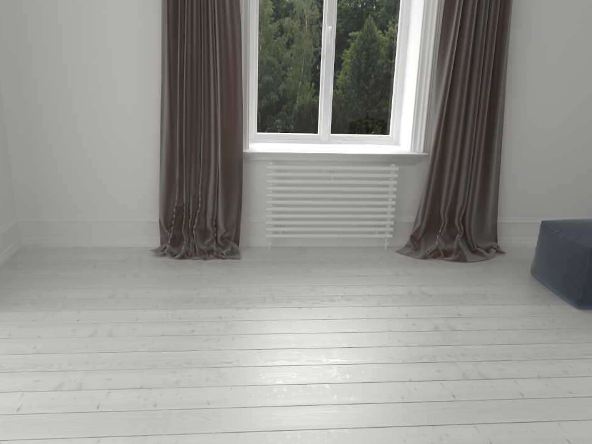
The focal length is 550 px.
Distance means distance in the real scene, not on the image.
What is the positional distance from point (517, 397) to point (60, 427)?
1.75m

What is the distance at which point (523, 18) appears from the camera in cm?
363

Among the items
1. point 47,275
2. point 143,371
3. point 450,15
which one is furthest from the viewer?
point 450,15

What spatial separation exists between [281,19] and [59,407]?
284 cm

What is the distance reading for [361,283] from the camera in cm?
330

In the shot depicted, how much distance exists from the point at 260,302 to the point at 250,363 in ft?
2.03

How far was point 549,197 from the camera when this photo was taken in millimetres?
4013

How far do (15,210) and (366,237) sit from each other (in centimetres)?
236

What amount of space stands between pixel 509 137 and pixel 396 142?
78 cm

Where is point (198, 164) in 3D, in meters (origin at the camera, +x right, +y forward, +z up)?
(-0.63, 3.57, 0.37)

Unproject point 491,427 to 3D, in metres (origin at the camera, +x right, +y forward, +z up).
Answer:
(0.72, 2.04, -0.76)

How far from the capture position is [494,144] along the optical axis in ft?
12.2

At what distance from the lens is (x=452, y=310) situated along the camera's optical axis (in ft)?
9.82

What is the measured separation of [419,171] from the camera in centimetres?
386

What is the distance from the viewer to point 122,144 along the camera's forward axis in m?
3.60

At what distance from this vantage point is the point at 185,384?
2.23m

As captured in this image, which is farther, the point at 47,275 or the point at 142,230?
the point at 142,230

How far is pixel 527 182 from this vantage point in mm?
3966

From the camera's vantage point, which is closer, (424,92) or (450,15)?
(450,15)

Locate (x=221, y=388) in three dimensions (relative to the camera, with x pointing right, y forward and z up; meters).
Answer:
(-0.30, 2.22, -0.67)

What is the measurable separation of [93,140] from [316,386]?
226 centimetres

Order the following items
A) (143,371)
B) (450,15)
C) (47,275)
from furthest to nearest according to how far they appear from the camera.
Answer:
(450,15) → (47,275) → (143,371)
